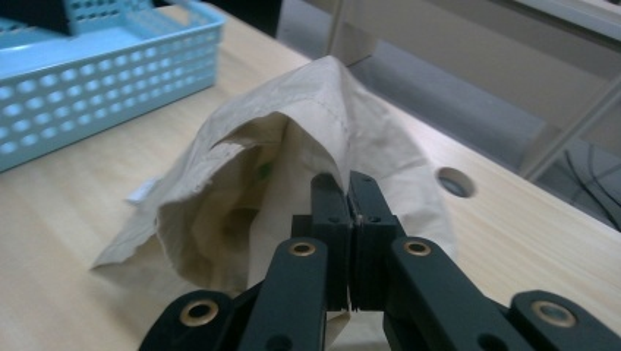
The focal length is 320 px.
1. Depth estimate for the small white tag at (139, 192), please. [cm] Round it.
The camera is 28 centimeters from the small white tag at (139, 192).
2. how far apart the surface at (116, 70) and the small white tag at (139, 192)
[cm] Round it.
Best guess: 12 centimeters.
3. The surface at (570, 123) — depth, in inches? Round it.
Somewhere near 52 inches.
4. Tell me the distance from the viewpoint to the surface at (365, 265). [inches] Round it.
3 inches from the camera.
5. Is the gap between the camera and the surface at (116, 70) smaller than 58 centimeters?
Yes.
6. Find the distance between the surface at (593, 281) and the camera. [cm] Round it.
The surface at (593, 281) sits about 32 centimeters away.
